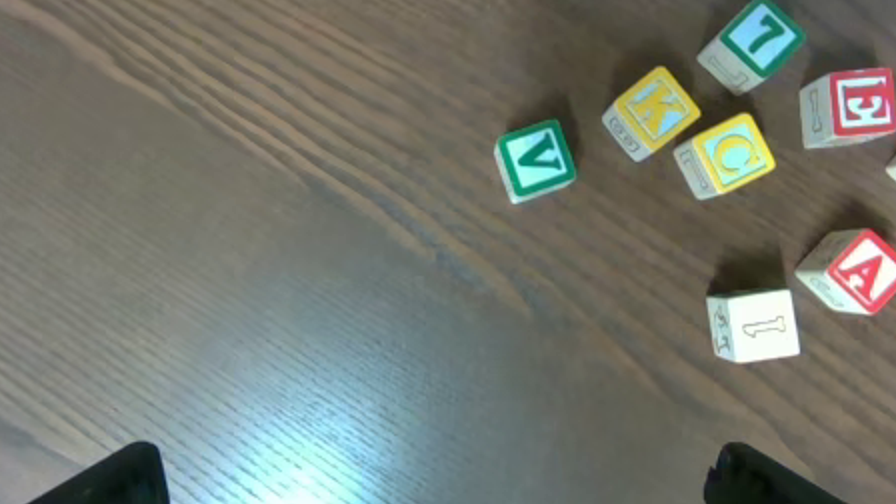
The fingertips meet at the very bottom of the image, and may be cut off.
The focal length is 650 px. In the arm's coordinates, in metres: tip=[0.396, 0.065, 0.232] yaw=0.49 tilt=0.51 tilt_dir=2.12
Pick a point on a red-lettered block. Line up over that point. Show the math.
Red-lettered block: pixel (855, 271)
Where the gripper would land: (442, 342)
Offset right in the picture ≈ 0.188 m
Offset up in the picture ≈ 0.038 m
Picture right, in the arm's axes = (cos(yaw), sin(yaw)) = (cos(0.49), sin(0.49)) = (0.882, 0.471)
Picture up, in the arm's axes = (-sin(yaw), cos(yaw)) = (-0.471, 0.882)
Move = offset right × picture right + offset up × picture up = 0.188 × (0.882, 0.471) + 0.038 × (-0.471, 0.882) = (0.148, 0.122) m
Goal = tip + move = (0.396, 0.065) + (0.148, 0.122) = (0.544, 0.187) m
Distance to move = √(0.148² + 0.122²) = 0.192 m
Lined up already (within 0.02 m)? 0.192 ≥ 0.02, so no
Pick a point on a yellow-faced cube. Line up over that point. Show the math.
Yellow-faced cube: pixel (655, 111)
Where the gripper would land: (442, 342)
Offset right in the picture ≈ 0.098 m
Offset up in the picture ≈ 0.112 m
Picture right, in the arm's axes = (cos(yaw), sin(yaw)) = (cos(0.49), sin(0.49)) = (0.882, 0.471)
Picture up, in the arm's axes = (-sin(yaw), cos(yaw)) = (-0.471, 0.882)
Move = offset right × picture right + offset up × picture up = 0.098 × (0.882, 0.471) + 0.112 × (-0.471, 0.882) = (0.034, 0.145) m
Goal = tip + move = (0.396, 0.065) + (0.034, 0.145) = (0.430, 0.210) m
Distance to move = √(0.034² + 0.145²) = 0.149 m
Lined up already (within 0.02 m)? 0.149 ≥ 0.02, so no
